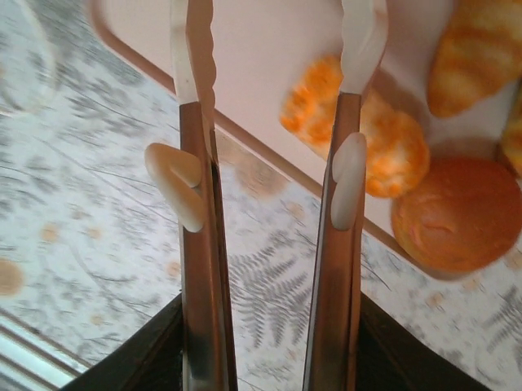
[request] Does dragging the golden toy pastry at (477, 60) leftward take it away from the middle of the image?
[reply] no
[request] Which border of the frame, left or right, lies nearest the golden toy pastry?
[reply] right
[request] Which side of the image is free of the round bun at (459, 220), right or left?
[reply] left
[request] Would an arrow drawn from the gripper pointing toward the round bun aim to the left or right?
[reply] right
